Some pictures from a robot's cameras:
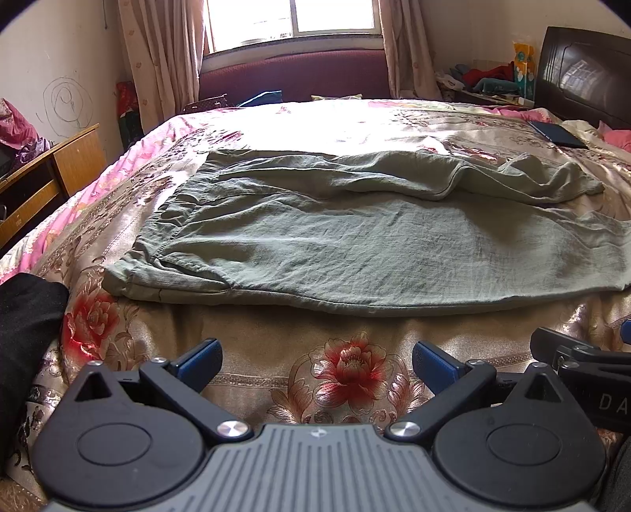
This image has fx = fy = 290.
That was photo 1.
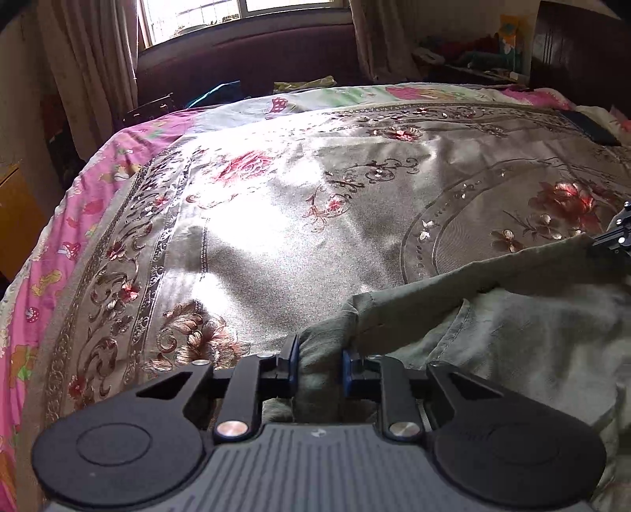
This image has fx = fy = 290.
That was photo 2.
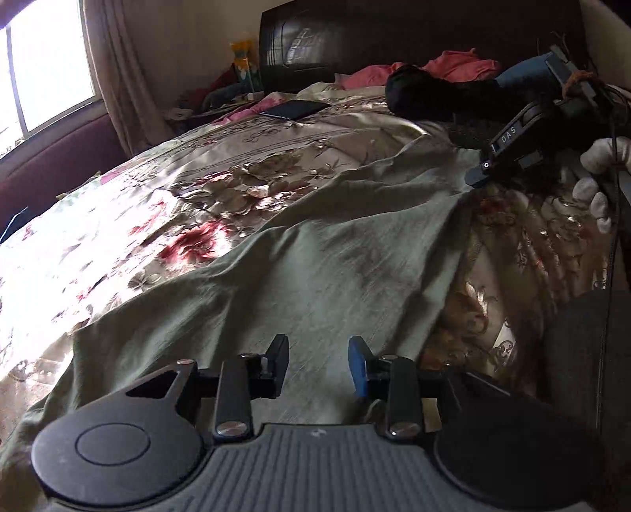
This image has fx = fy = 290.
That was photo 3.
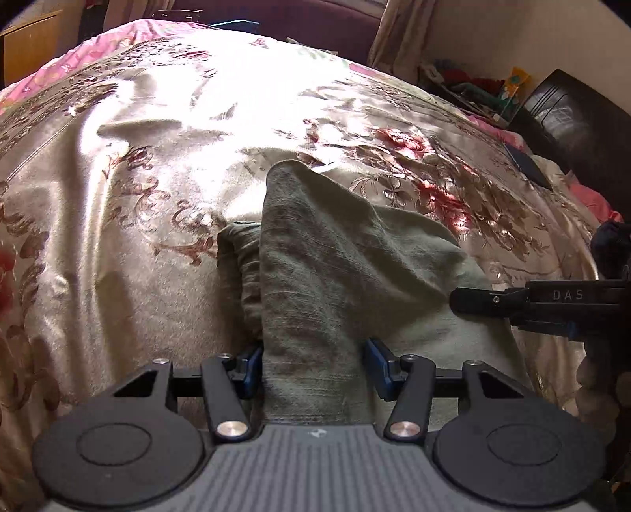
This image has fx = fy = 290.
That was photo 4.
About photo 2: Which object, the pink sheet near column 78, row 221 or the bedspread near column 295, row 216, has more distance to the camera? the pink sheet
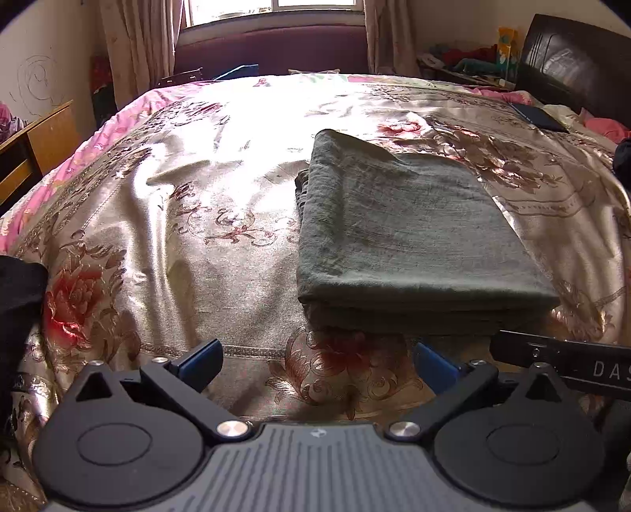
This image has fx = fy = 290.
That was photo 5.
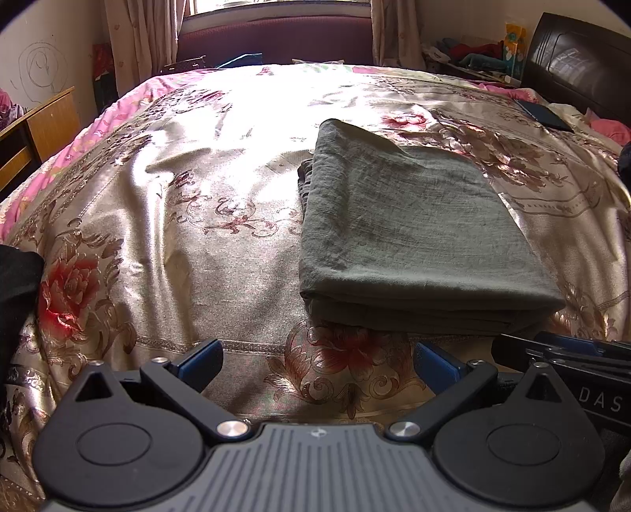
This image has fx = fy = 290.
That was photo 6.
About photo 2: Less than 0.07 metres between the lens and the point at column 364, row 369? no
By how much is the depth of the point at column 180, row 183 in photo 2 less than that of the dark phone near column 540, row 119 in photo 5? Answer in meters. 0.311 metres
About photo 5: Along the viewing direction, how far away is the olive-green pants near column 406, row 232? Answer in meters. roughly 0.224 metres
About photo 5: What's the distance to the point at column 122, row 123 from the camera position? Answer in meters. roughly 0.703 metres
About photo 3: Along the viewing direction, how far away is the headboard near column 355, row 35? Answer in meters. roughly 0.950 metres
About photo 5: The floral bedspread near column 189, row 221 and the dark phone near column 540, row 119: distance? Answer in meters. roughly 1.108 metres
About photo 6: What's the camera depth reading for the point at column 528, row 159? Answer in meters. roughly 0.379 metres
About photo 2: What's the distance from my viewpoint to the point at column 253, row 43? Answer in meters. roughly 1.311 metres
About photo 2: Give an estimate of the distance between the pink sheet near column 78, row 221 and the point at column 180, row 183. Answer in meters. roughly 0.223 metres
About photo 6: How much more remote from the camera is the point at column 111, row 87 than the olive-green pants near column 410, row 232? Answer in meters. roughly 1.235 metres
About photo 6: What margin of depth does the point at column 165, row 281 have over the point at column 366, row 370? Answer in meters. roughly 0.032 metres
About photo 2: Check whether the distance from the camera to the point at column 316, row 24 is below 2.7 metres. yes
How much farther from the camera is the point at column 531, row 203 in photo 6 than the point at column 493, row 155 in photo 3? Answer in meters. 0.053 metres
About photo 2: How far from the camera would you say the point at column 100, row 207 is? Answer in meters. roughly 0.409 metres
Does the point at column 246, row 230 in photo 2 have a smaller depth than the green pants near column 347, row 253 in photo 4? no
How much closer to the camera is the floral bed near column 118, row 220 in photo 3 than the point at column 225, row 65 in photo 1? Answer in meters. 1.297 metres
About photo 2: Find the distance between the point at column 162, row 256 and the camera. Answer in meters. roughly 0.261 metres
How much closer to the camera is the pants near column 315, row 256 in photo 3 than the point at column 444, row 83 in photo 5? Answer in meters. 0.759 metres
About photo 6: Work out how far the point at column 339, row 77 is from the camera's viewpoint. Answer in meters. roughly 0.725 metres
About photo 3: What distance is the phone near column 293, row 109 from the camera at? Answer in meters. roughly 0.912 metres
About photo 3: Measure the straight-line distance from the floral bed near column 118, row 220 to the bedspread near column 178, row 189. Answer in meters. roughly 0.124 metres
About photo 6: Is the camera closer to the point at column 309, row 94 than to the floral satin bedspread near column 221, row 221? no
